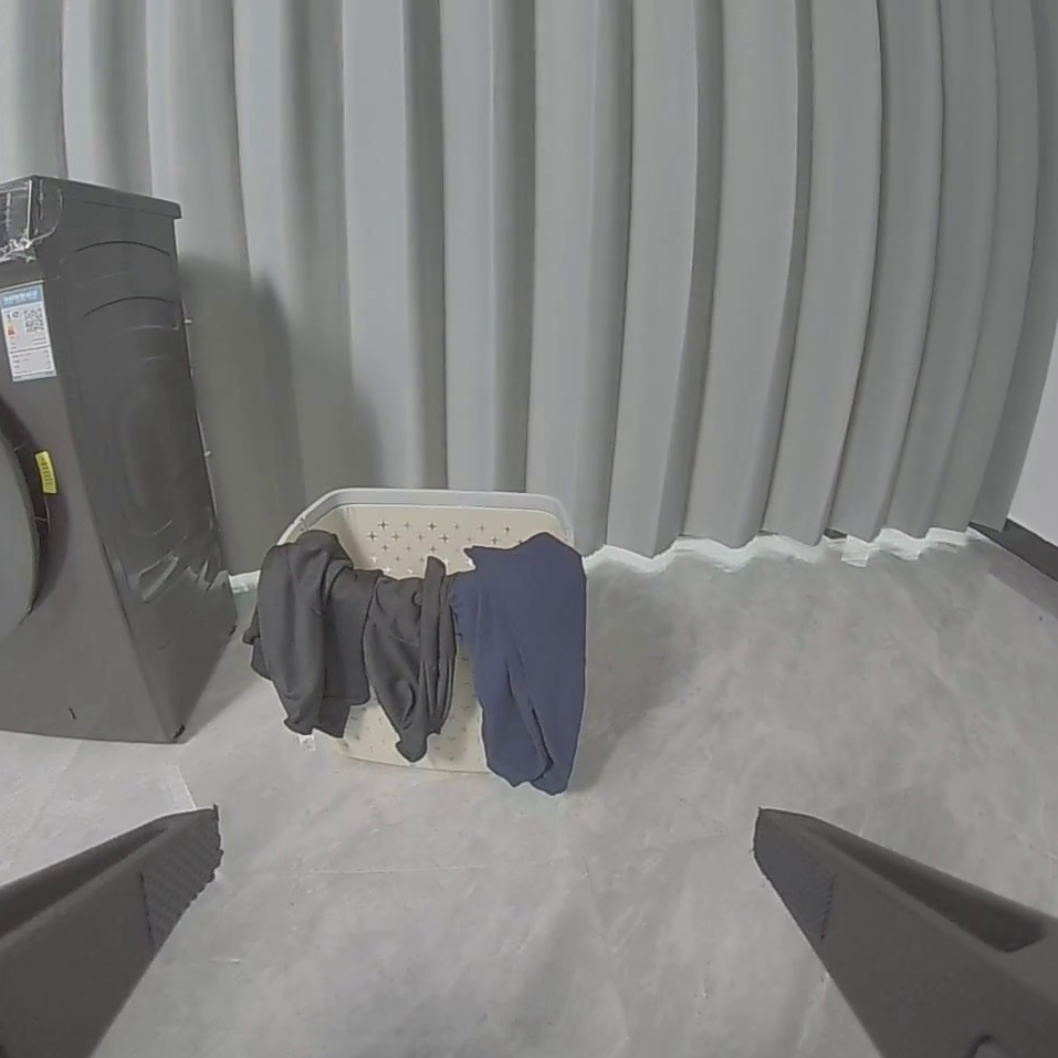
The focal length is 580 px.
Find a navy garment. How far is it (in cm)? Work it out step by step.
Position in the image: (521, 596)
Edges: (471, 663), (584, 663)
Size in the image = 584 − 471 = 113 px
Real size ≈ 12.7 cm
Depth = focal length × real size ÷ size in the image = 580 × 12.7 ÷ 113 = 65.2 cm
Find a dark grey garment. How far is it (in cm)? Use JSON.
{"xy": [410, 643], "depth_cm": 66.9}
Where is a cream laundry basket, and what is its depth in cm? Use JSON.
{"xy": [388, 531], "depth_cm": 92.0}
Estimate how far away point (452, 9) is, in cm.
88.5
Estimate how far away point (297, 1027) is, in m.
0.47
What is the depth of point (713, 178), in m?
1.06
